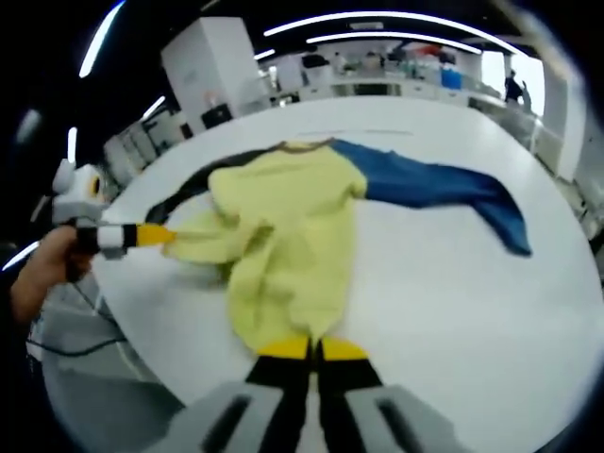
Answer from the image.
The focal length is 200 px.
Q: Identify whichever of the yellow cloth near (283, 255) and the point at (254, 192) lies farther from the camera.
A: the point at (254, 192)
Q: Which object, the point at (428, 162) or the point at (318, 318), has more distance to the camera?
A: the point at (428, 162)
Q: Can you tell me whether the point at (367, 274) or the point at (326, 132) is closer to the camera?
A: the point at (367, 274)
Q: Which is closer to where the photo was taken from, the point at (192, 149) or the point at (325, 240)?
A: the point at (325, 240)
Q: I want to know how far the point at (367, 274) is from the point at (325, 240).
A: about 5.3 cm
